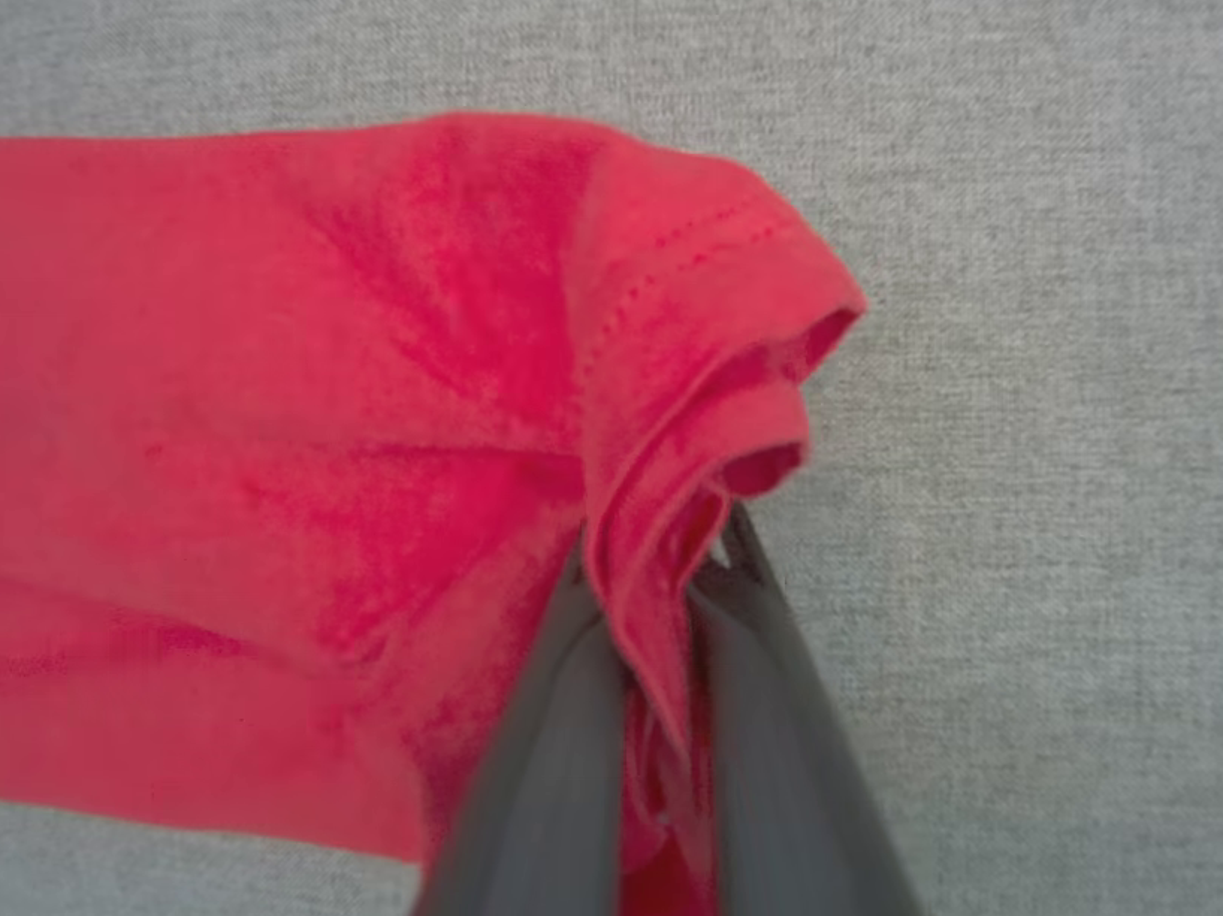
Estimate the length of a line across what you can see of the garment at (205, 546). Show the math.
Actual span: about 13.9 cm
Edges: (149, 821), (292, 133)
Span in pixels = sqrt((292 - 149)^2 + (821 - 133)^2) = 703 px
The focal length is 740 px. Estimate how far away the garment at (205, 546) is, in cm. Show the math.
Depth = focal length * actual span / span in pixels = 740 * 13.9 / 703 = 14.6 cm
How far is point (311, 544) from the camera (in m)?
0.13
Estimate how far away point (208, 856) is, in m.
0.15
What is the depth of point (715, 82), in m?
0.13
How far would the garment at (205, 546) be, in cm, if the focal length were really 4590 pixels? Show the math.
Depth = focal length * actual span / span in pixels = 4590 * 13.9 / 703 = 90.8 cm
